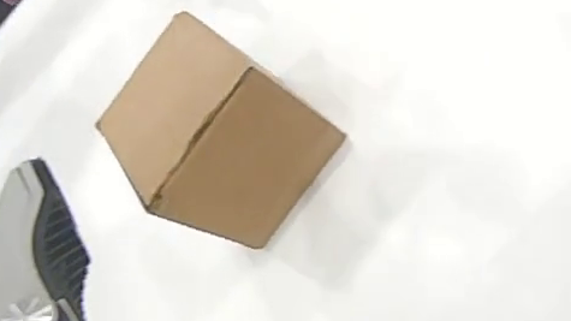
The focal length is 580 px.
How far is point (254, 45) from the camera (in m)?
0.40
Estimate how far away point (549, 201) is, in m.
0.24
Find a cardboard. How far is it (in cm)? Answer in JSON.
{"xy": [220, 149], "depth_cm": 27.1}
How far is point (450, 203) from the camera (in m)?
0.27
